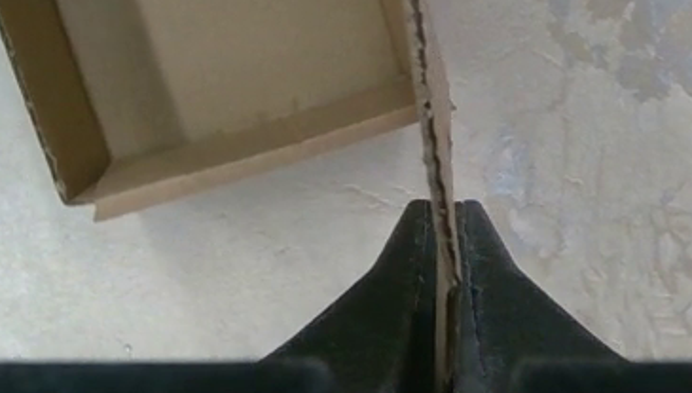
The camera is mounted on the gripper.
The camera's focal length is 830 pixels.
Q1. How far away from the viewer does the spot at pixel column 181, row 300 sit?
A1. 26.8 centimetres

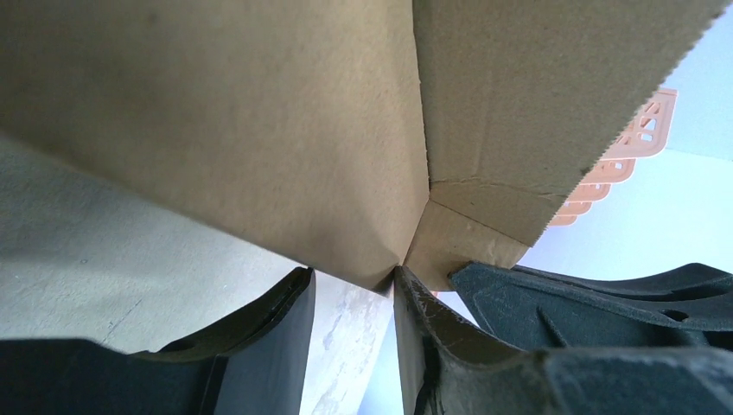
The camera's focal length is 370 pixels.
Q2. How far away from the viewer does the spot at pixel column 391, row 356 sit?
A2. 73.4 centimetres

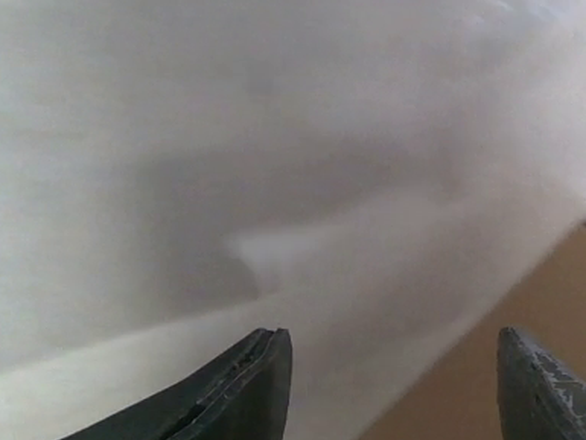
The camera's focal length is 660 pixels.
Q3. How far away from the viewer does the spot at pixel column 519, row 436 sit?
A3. 10.7 centimetres

